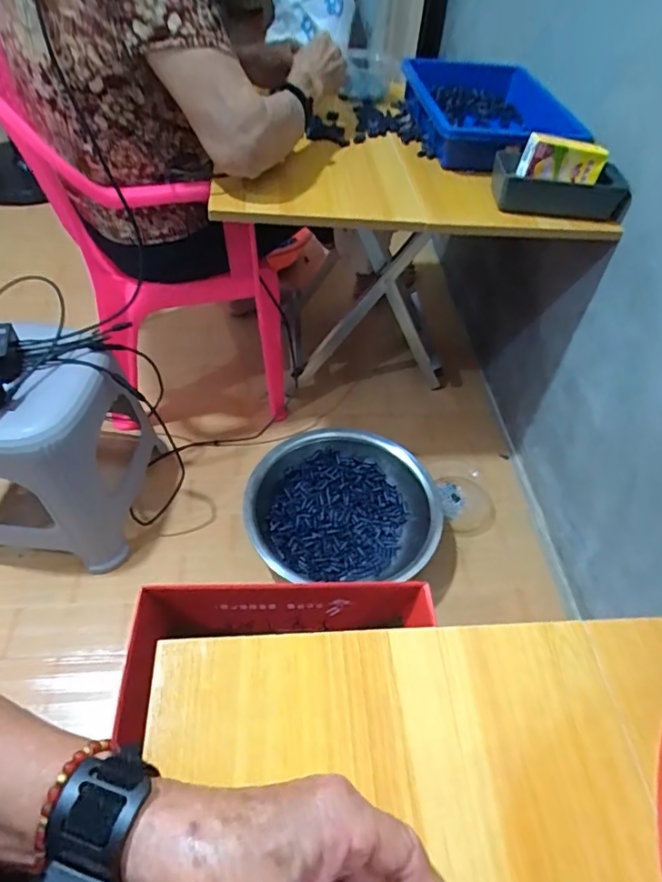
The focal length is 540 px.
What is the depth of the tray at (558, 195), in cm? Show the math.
Endpoints: (491, 179), (631, 193)
Actual size ≈ 21.0 cm
Size in the image = √((631 − 491)² + (193 − 179)²) = 141 px
Distance = focal length × actual size ÷ size in the image = 540 × 21.0 ÷ 141 = 80.4 cm
